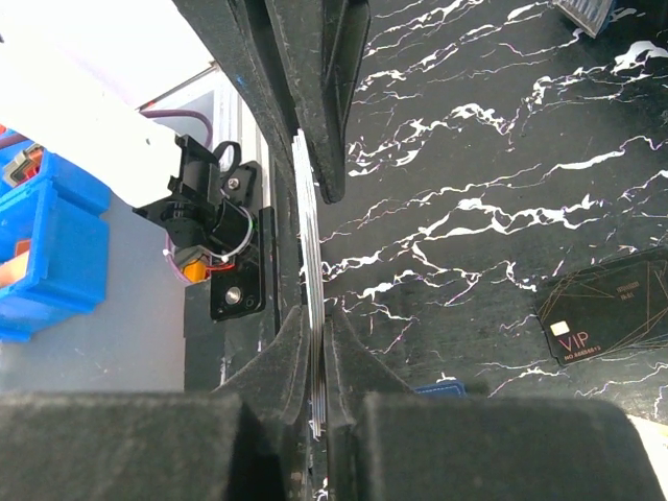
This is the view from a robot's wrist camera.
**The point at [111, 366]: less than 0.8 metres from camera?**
Yes.

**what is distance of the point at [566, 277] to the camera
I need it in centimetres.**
Roughly 36.1 centimetres.

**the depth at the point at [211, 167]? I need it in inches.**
Roughly 17.6 inches.

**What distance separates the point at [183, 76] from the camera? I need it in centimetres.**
Roughly 70.8 centimetres.

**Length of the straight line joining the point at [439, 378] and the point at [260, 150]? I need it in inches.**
Roughly 14.3 inches.

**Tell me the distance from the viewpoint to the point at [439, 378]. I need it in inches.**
Roughly 14.9 inches.

